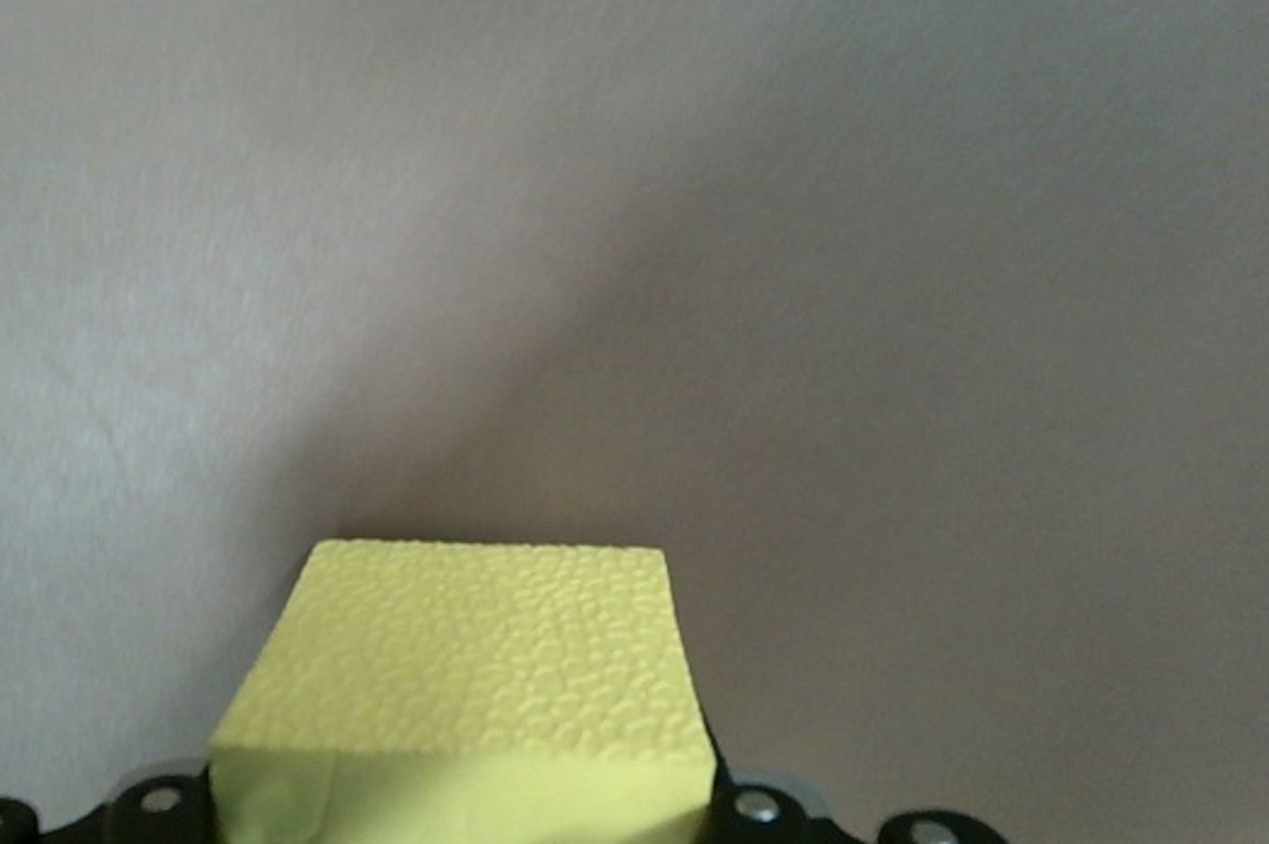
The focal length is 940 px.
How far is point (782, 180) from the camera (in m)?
0.16
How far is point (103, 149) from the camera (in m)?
0.15
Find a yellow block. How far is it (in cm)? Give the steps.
Location: (462, 753)
Edge pixels: (212, 750), (712, 750)
Span in the image = 712 - 212 = 500 px
True span: about 5.9 cm
Distance = focal length * true span / span in the image = 940 * 5.9 / 500 = 11.1 cm
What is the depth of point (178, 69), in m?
0.15
